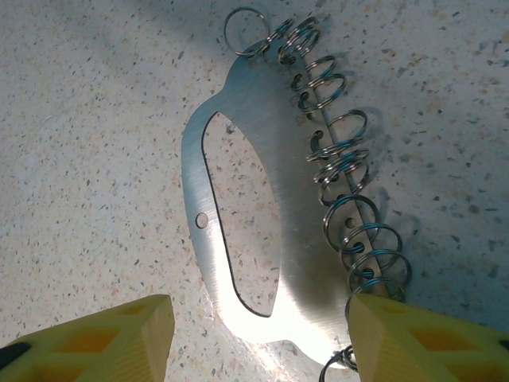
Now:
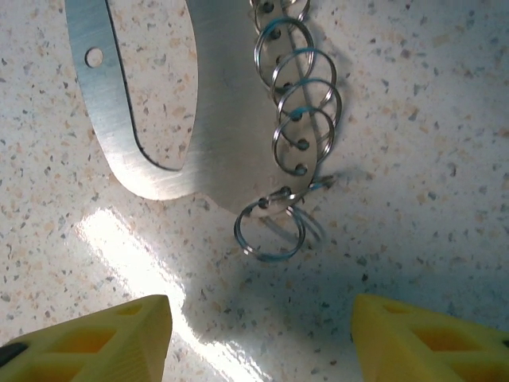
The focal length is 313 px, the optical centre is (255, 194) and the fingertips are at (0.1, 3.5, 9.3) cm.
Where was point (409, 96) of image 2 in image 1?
[485, 252]
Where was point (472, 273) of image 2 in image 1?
out of view
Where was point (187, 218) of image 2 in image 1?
[278, 360]
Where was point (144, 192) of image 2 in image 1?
[242, 333]
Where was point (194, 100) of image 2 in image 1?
[278, 255]
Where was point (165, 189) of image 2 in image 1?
[258, 332]
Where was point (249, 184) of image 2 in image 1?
[330, 335]
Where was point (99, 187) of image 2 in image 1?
[207, 325]
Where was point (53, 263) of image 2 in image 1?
out of view
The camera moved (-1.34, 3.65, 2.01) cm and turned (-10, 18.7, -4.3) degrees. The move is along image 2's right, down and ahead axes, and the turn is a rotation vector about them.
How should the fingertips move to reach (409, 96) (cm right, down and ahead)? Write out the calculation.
In image 1: (485, 252)
Lens distortion: small
Without the rotation = (485, 252) rotated by (10, -18.7, 4.3) degrees = (350, 203)
Shift in y = 203 - 96 = 107 px
Pixels from centre = 203 - 194 = 9 px
Depth = (focal length * move down - pixels from centre * move ahead) / shift = (313 * 3.65 - 9 * 2.01) / 107 = (1142.45 - 18.09) / 107 = 1124.36 / 107 = 10.5 cm
Right of the camera = (x - centre x) * depth / focal length = (409 - 255) * 10.5 / 313 = 5.2 cm
Down from the camera = (y - centre y) * depth / focal length = (96 - 194) * 10.5 / 313 = -3.3 cm
From the fingertips = (right, down, depth) - fingertips = (5.2, -3.3, 10.5) - (0.1, 3.5, 9.3) = (5.1, -6.8, 1.2) cm
Between the fingers? no
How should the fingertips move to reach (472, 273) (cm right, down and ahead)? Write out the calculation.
In image 1: out of view, so can't triangulate
Depth: about 10.1 cm
Right of the camera = (x - centre x) * depth / focal length = (472 - 255) * 10.1 / 313 = 7.0 cm
Down from the camera = (y - centre y) * depth / focal length = (273 - 194) * 10.1 / 313 = 2.5 cm
From the fingertips = (right, down, depth) - fingertips = (7.0, 2.5, 10.1) - (0.1, 3.5, 9.3) = (6.9, -1.0, 0.8) cm
Between the fingers? no
